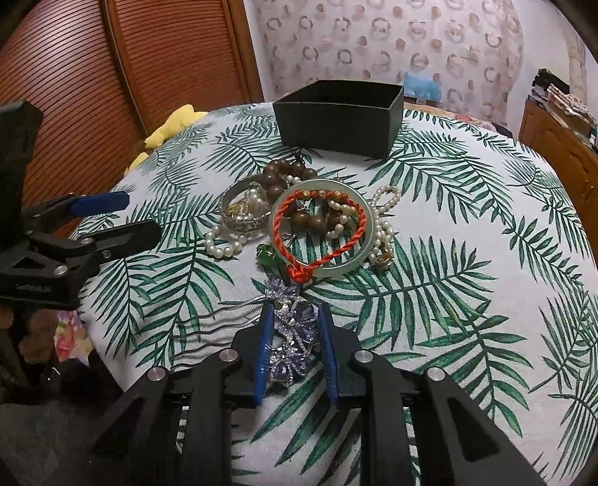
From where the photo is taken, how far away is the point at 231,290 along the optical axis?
0.152m

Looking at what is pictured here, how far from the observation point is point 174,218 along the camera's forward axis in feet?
0.704

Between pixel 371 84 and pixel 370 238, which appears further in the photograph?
pixel 371 84

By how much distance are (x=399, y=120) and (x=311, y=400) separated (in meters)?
0.304

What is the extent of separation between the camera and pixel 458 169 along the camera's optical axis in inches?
7.94

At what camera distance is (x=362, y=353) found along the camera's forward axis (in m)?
0.077

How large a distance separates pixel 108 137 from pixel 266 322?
3.315ft

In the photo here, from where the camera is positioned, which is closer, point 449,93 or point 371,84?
point 371,84

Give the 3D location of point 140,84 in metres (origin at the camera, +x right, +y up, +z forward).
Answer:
(-0.635, 0.654, 0.645)

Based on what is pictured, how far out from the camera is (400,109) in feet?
0.808

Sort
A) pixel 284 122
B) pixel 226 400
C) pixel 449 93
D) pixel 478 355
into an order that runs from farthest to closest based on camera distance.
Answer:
pixel 449 93, pixel 284 122, pixel 478 355, pixel 226 400

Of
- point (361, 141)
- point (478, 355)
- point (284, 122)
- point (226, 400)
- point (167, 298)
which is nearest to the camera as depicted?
point (226, 400)

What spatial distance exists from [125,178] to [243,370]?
417 mm

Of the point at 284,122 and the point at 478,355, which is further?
the point at 284,122

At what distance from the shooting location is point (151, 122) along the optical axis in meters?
0.769

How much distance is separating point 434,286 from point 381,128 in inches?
5.97

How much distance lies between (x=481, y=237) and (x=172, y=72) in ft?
3.959

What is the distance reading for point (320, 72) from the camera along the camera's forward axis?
5.790 feet

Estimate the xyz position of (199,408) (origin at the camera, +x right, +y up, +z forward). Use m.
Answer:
(-0.028, -0.046, 0.051)

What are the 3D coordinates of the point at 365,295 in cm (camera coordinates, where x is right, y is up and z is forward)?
(3.9, -3.0, 13.5)

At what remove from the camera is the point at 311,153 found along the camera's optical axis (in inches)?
9.87

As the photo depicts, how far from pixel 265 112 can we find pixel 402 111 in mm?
245

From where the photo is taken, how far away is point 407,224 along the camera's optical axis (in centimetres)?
16.5
